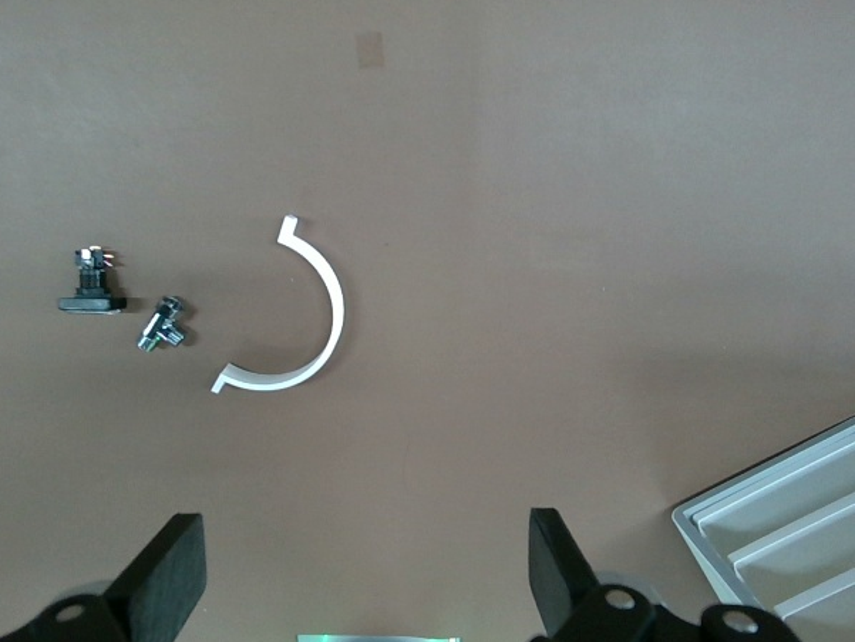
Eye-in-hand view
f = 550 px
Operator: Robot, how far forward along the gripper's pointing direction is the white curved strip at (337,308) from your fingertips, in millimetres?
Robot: 383 mm in the pointing direction.
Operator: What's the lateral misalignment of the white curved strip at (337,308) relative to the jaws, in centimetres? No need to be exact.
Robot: Approximately 6 cm to the left.
